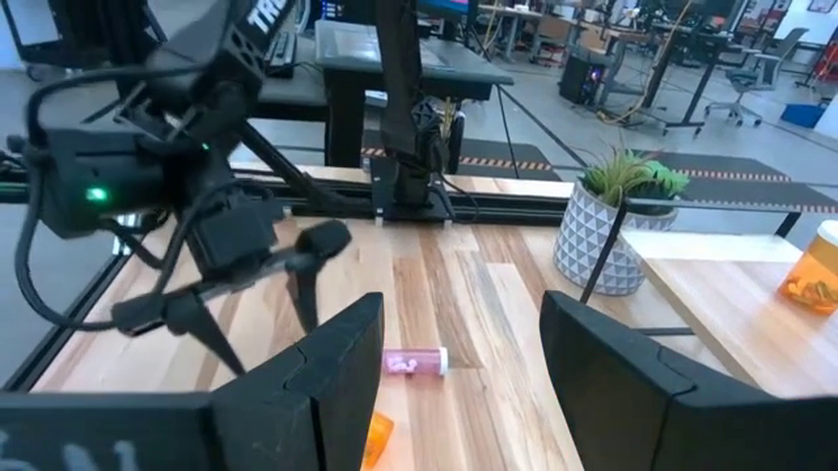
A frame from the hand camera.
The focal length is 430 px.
How much space is there between your fingertips and the pink bottle at pixel (423, 360)? 33.3 cm
How much lateral travel brings the tool tip in line with the orange medicine bottle at pixel (809, 285)? 30.3 cm right
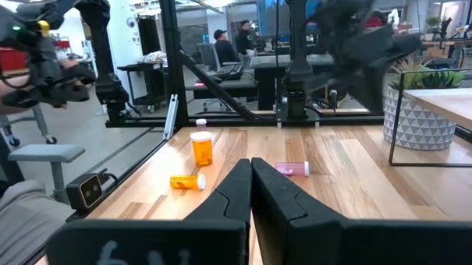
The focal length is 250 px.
How much space is there between your fingertips and the orange bottle at pixel (201, 136)? 45.0 cm
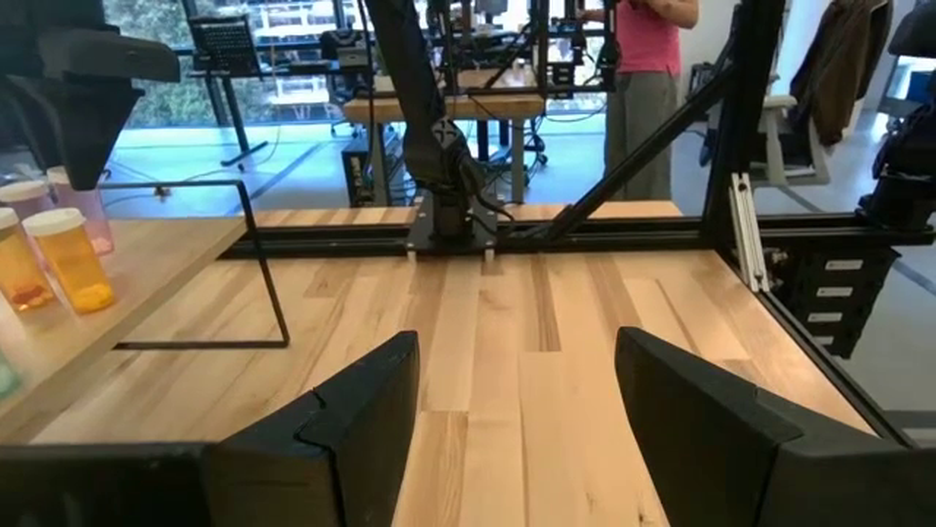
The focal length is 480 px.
How much space is there between your fingertips and the white cap at pixel (47, 224)? 30.1 cm
